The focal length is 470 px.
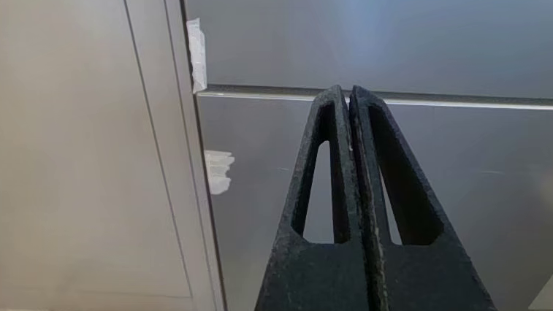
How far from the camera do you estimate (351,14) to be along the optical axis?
0.506 m

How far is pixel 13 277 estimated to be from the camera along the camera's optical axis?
1171mm

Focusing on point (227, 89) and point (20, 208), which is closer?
point (227, 89)

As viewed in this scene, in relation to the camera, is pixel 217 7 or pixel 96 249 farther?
pixel 96 249

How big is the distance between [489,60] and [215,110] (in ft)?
1.126

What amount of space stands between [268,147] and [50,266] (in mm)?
715

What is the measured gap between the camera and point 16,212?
970 mm

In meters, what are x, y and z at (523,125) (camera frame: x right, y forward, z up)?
(0.329, 0.612, 0.040)

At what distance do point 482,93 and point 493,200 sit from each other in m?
0.223

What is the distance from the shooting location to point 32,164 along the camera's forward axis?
0.860 meters

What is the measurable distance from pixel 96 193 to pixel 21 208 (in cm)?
17.0

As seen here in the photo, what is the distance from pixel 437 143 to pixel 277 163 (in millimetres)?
227

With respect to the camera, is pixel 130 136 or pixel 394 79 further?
pixel 130 136

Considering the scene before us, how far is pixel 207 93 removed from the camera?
0.605 m

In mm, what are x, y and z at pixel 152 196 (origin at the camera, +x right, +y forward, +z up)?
(-229, 906, -73)

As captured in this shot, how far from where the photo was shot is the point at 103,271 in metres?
1.120

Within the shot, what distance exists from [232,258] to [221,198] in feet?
0.557

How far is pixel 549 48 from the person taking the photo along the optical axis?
0.521 meters

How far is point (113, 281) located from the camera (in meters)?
1.146

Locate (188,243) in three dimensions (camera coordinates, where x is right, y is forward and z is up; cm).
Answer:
(-17.9, 101.1, -17.8)

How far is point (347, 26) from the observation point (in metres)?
0.518
